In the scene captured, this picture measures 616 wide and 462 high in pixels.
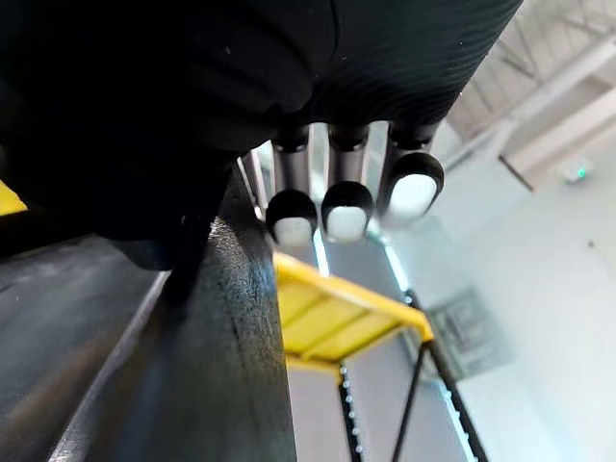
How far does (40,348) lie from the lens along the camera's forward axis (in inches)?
4.81

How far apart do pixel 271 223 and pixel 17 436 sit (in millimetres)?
125

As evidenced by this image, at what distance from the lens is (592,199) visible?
1778 mm

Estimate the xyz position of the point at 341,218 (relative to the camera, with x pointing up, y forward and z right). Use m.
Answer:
(0.010, 0.126, 0.018)

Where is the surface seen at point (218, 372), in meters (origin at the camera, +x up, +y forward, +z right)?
(-0.027, 0.061, -0.017)

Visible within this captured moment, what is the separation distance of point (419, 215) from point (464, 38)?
0.06 metres

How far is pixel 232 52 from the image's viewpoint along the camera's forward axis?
0.168ft

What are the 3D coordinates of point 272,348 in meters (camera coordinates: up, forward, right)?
(-0.034, 0.094, -0.009)

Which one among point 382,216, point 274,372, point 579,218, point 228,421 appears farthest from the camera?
point 579,218

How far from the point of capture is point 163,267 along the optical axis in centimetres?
6.8

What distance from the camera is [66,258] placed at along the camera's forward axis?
0.444 feet

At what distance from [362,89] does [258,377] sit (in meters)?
0.09

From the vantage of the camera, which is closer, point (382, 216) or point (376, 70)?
point (376, 70)

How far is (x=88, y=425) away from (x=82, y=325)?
8.4 cm

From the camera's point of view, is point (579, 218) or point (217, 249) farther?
point (579, 218)

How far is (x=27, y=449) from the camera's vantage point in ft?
0.33

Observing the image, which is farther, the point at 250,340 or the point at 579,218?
the point at 579,218

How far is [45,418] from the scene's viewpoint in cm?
10.7

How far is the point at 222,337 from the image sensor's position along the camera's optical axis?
6.6cm

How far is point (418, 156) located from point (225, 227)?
76mm

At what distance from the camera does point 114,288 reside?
12.7cm

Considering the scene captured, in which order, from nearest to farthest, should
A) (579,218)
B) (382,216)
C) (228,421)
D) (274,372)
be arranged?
(228,421), (274,372), (382,216), (579,218)
